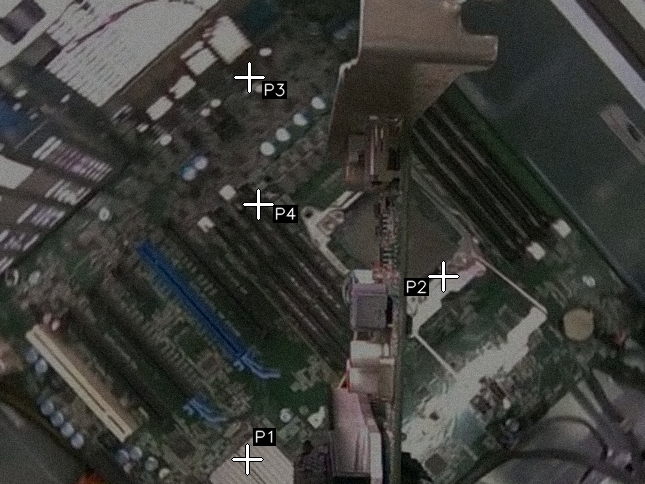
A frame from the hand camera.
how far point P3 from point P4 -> 7.8 cm
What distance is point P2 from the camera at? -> 35.7 cm
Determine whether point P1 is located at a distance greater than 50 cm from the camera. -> No
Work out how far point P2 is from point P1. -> 16.2 cm
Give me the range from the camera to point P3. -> 37.0 cm
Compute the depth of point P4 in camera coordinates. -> 36.1 cm
